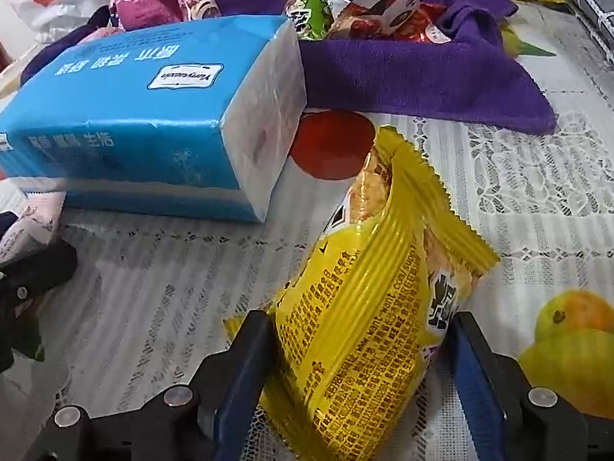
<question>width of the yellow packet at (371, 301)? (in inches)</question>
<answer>Best guess: 1.5 inches.</answer>
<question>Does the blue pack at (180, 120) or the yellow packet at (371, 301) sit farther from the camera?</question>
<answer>The more distant is the blue pack.</answer>
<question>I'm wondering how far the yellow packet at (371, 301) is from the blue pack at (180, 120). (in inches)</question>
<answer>I get 3.2 inches.</answer>
